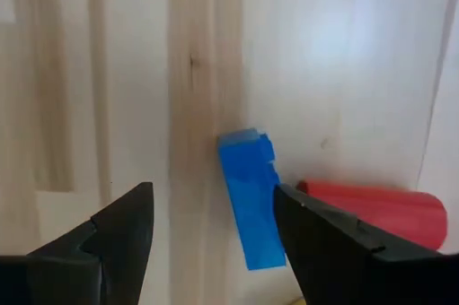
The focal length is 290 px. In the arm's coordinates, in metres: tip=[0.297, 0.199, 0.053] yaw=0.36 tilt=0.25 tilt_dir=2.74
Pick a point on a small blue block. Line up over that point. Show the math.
Small blue block: pixel (244, 146)
Spot straight below the gripper: (222, 172)
Offset right in the image ≈ 0.010 m
Offset up in the image ≈ 0.012 m
Image right, in the arm's axes = (cos(yaw), sin(yaw)) = (cos(0.36), sin(0.36)) = (0.936, 0.352)
Image up, in the arm's axes = (-sin(yaw), cos(yaw)) = (-0.352, 0.936)
Move = offset right × image right + offset up × image up = 0.010 × (0.936, 0.352) + 0.012 × (-0.352, 0.936) = (0.005, 0.015) m
New position = tip + move = (0.297, 0.199) + (0.005, 0.015) = (0.302, 0.214) m
Distance to move = √(0.005² + 0.015²) = 0.016 m
Lined up to begin with (within 0.02 m)? 0.016 < 0.02, so yes
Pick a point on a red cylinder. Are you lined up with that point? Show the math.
Red cylinder: pixel (406, 212)
Spot straight below the gripper: (222, 172)
Offset right in the image ≈ 0.084 m
Offset up in the image ≈ -0.017 m
Image right, in the arm's axes = (cos(yaw), sin(yaw)) = (cos(0.36), sin(0.36)) = (0.936, 0.352)
Image up, in the arm's axes = (-sin(yaw), cos(yaw)) = (-0.352, 0.936)
Move = offset right × image right + offset up × image up = 0.084 × (0.936, 0.352) + (-0.017) × (-0.352, 0.936) = (0.085, 0.014) m
New position = tip + move = (0.297, 0.199) + (0.085, 0.014) = (0.382, 0.213) m
Distance to move = √(0.085² + 0.014²) = 0.086 m
Lined up (within 0.02 m)? 0.086 ≥ 0.02, so no
